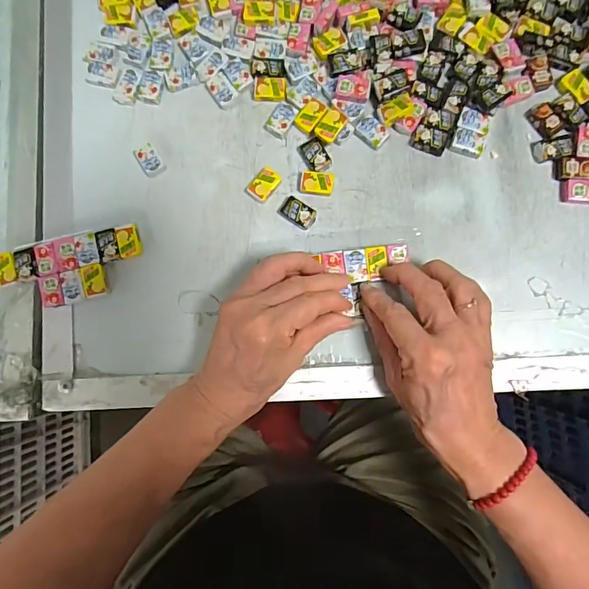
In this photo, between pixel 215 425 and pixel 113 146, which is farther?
pixel 113 146

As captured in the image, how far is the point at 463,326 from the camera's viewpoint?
0.898 feet

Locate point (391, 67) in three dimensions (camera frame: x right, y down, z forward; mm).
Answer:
(78, -181, 337)

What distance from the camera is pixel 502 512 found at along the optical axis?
26.2 centimetres

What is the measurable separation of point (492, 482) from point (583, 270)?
0.586 feet

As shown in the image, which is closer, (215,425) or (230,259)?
(215,425)

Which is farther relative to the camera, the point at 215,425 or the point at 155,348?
the point at 155,348

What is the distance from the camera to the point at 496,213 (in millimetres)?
331

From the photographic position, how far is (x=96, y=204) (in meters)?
0.349

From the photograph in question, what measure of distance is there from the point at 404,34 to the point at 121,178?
255 mm

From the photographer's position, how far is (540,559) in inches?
9.92

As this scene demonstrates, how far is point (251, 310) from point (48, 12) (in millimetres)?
336

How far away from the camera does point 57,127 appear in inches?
14.03

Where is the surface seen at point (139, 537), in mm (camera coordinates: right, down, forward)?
(-96, 150, 260)

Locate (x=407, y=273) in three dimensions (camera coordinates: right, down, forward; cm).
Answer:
(7.9, -1.5, 29.3)

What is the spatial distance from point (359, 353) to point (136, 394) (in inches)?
6.92

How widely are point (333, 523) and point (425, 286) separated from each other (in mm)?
234

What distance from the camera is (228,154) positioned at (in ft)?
1.140

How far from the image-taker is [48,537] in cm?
23.1

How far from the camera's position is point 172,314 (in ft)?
1.094

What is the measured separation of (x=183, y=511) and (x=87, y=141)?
1.129ft
